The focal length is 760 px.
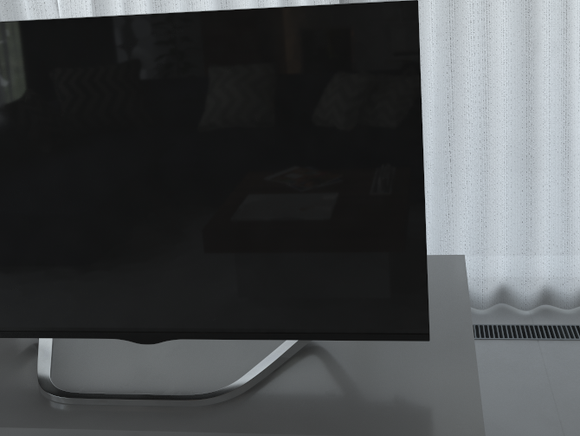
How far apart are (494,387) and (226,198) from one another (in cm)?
134

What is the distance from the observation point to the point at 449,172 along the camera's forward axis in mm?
2815

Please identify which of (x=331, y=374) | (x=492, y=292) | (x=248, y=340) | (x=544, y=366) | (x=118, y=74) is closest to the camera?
(x=118, y=74)

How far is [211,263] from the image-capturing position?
1649 millimetres

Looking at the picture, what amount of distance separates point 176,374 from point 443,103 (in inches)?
58.4

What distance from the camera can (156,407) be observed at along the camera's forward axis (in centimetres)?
164

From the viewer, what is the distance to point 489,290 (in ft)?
9.73

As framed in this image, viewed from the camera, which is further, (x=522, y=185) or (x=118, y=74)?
(x=522, y=185)

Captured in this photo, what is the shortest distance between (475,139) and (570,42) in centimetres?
48

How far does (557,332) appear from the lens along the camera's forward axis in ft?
9.25

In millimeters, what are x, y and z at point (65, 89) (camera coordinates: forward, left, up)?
(1575, 461, 263)

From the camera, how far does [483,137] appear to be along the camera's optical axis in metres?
2.76

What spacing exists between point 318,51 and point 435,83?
55.5 inches

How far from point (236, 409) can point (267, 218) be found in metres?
0.38

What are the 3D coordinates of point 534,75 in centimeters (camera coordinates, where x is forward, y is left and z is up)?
(264, -87, 50)

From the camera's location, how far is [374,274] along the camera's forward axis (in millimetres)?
1592

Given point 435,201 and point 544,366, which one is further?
point 435,201

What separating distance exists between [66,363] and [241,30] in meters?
0.89

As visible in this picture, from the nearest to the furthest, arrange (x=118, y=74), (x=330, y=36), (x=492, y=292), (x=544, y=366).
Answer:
(x=330, y=36) < (x=118, y=74) < (x=544, y=366) < (x=492, y=292)

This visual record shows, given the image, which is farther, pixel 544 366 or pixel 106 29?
pixel 544 366

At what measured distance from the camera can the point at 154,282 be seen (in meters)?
1.69

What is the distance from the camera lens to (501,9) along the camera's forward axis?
2.65 m

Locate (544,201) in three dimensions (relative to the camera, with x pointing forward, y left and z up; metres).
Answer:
(2.84, -0.95, 0.06)
